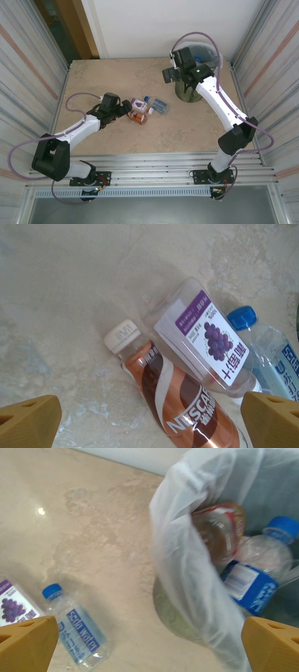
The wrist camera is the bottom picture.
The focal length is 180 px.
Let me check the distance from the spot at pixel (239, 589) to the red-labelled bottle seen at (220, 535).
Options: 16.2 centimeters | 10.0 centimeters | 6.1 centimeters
6.1 centimeters
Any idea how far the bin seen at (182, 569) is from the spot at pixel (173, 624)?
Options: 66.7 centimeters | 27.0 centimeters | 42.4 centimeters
27.0 centimeters
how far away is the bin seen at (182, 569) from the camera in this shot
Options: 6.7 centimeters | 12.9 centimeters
12.9 centimeters
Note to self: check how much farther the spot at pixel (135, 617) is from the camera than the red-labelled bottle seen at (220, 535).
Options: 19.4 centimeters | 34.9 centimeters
19.4 centimeters
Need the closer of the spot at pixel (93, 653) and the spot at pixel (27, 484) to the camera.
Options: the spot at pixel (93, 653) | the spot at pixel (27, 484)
the spot at pixel (93, 653)
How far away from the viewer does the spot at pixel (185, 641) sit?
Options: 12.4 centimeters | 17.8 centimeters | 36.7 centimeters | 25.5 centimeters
36.7 centimeters
